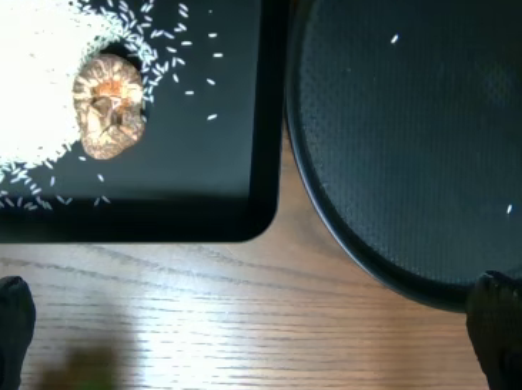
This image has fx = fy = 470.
What's the lateral misalignment of the shallow black rectangular tray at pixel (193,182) relative to the jaws? Roughly is fine. Answer in a sentence. The lateral offset of the shallow black rectangular tray from the gripper fingertips is 0.04 m to the left.
Suppose you drive the end effector forward by 0.3 m. Would you still come up short of the shallow black rectangular tray? no
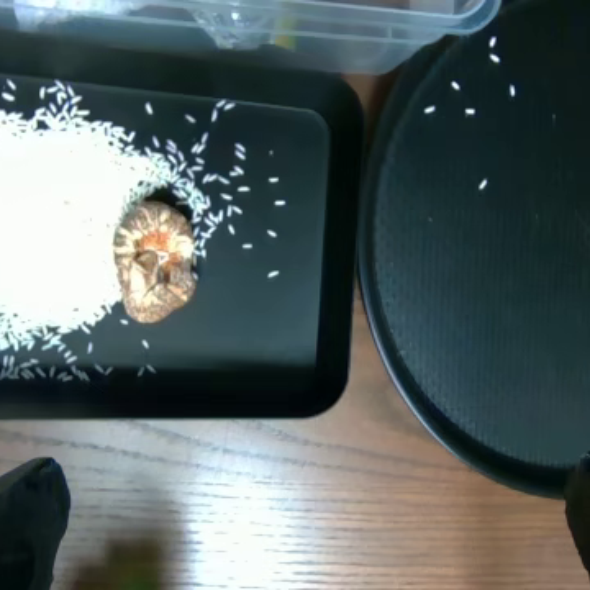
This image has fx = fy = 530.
What's the lateral misalignment of the shallow black rectangular tray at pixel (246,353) relative to the jaws? Roughly is fine. Answer in a sentence. The lateral offset of the shallow black rectangular tray from the gripper fingertips is 0.04 m to the left.
Suppose you drive the end effector forward by 0.3 m. Would you still come up short of the shallow black rectangular tray? no
